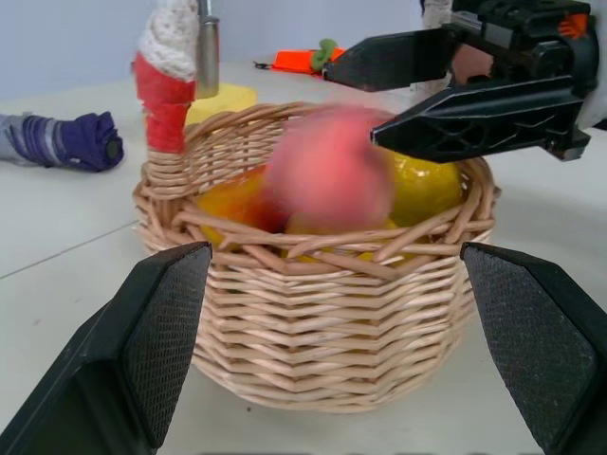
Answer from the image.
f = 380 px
* **range to point <522, 125>:** 13.5 cm
* **farthest of point <256, 130> and point <360, 351>:** point <256, 130>
* **viewer distance to point <204, 130>:** 25.8 cm
* **camera range to point <185, 176>:** 16.2 cm
* **point <504, 273> camera distance:** 8.3 cm
* **depth of point <316, 318>:** 15.4 cm
